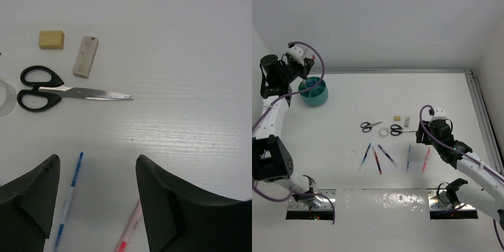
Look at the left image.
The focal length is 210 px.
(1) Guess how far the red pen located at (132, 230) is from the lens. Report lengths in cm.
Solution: 24.8 centimetres
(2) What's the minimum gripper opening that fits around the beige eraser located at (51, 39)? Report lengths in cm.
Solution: 3.5 centimetres
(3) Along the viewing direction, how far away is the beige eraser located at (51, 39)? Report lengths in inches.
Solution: 11.0 inches
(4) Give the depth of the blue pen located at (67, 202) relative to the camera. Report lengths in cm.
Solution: 26.2 centimetres
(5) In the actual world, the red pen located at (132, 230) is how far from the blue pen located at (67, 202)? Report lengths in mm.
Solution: 87 millimetres
